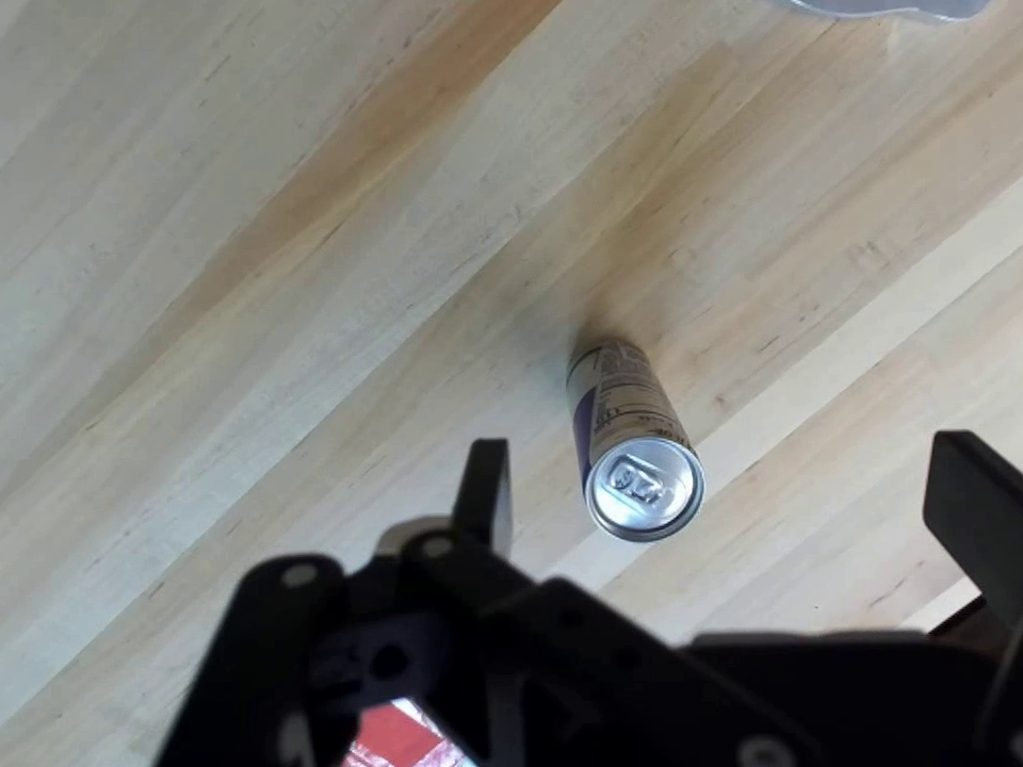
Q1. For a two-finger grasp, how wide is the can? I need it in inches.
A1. 1.9 in

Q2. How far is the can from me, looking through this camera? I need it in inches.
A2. 12.8 in

